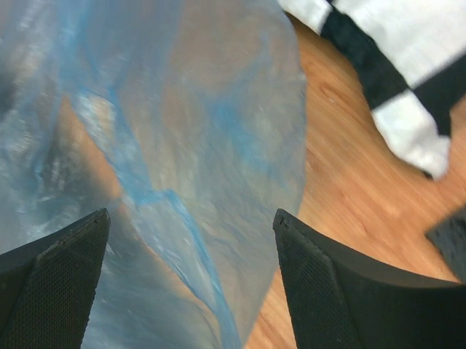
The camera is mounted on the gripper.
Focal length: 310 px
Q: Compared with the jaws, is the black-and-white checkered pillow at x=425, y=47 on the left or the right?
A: Right.
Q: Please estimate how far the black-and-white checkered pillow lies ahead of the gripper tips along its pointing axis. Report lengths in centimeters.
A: Approx. 23.5 cm.
